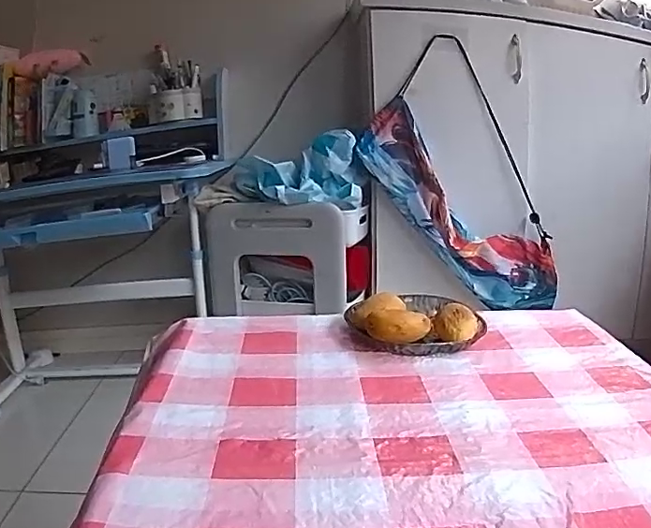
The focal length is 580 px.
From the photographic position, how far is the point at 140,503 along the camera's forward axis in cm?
32.0

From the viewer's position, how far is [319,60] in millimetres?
1568

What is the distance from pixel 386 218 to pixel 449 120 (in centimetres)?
29.6

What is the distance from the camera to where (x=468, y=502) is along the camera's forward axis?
0.325 metres

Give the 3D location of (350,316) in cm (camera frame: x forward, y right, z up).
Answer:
(61.2, 2.7, -5.6)

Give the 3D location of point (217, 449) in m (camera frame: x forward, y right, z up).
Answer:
(0.388, -0.076, -0.130)

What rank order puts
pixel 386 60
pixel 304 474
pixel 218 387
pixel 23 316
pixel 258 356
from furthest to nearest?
1. pixel 23 316
2. pixel 386 60
3. pixel 258 356
4. pixel 218 387
5. pixel 304 474

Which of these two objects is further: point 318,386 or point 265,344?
point 265,344

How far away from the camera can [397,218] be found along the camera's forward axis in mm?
1425

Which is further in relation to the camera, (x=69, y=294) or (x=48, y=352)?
(x=48, y=352)

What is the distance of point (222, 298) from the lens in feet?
4.821

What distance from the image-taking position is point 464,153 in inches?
55.32

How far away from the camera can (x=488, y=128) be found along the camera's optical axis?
1397mm

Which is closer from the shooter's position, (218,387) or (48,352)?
(218,387)

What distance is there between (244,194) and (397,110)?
0.431 meters

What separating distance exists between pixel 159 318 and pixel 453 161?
947 mm

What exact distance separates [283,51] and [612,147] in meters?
0.928

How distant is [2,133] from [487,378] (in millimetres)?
1449

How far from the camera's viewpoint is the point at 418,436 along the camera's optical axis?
40.8 cm

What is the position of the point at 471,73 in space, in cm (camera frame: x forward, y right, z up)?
(136.6, 36.3, 48.8)

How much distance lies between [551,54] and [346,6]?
0.572 m

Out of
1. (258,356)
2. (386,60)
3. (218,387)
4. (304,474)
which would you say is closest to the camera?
(304,474)

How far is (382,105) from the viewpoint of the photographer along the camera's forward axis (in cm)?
137.9
